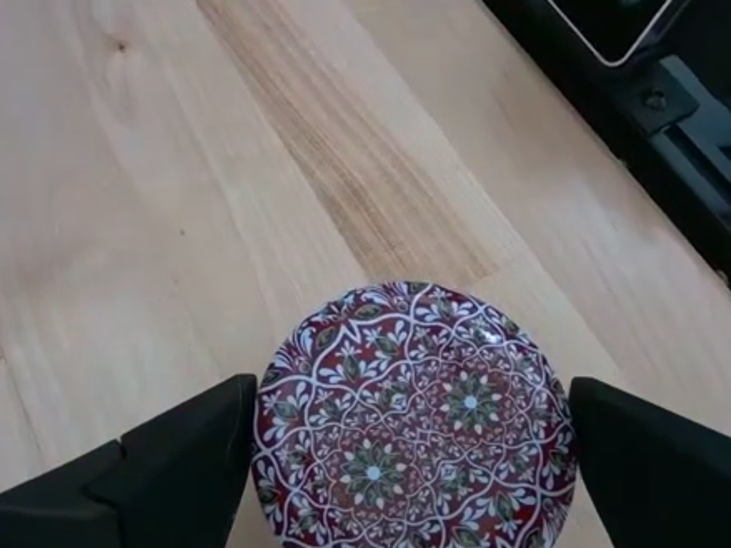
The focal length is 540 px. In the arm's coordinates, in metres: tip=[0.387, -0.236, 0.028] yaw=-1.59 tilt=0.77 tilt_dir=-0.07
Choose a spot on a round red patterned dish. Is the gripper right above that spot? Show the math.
Round red patterned dish: pixel (417, 468)
Spot straight below the gripper: (411, 398)
Error right in the image ~ -0.001 m
Error up in the image ~ -0.015 m
Image right, in the arm's axes = (cos(yaw), sin(yaw)) = (cos(-1.59), sin(-1.59)) = (-0.019, -1.000)
Image up, in the arm's axes = (-sin(yaw), cos(yaw)) = (1.000, -0.019)
Move = error right * image right + error up * image up = -0.001 * (-0.019, -1.000) + (-0.015) * (1.000, -0.019) = (-0.015, 0.001) m
Target = tip + move = (0.387, -0.236) + (-0.015, 0.001) = (0.372, -0.235) m
Distance to move = sqrt((-0.015)**2 + 0.001**2) = 0.015 m
Lined up (within 0.02 m)? 0.015 < 0.02, so yes
